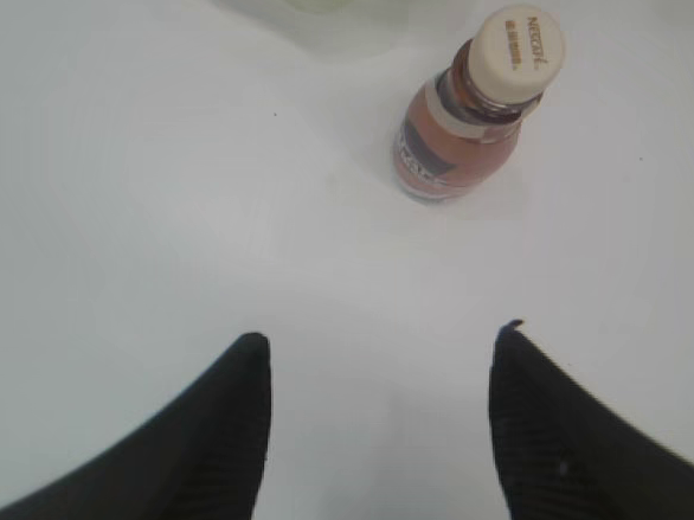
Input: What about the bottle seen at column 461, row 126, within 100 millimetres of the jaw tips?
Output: no
